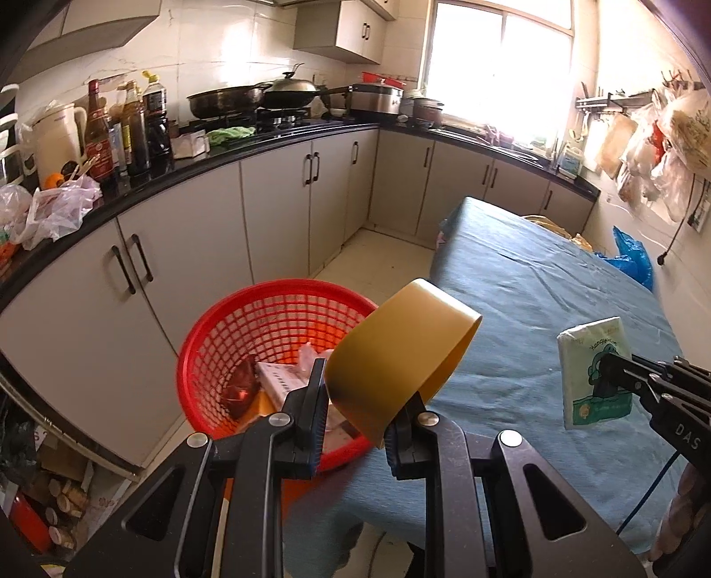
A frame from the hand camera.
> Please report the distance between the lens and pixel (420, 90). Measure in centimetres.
162.5 centimetres
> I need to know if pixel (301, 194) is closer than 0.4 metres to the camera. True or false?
False
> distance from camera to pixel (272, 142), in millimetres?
747 millimetres
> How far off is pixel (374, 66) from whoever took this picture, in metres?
1.622 metres
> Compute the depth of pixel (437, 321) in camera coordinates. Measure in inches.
3.7 inches
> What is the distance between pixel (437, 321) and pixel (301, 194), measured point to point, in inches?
41.9 inches
